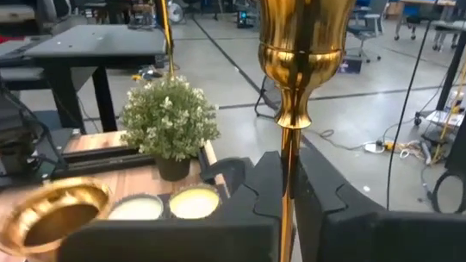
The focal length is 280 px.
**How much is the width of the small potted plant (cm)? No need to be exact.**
17cm.

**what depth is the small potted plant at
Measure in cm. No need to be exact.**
51cm.

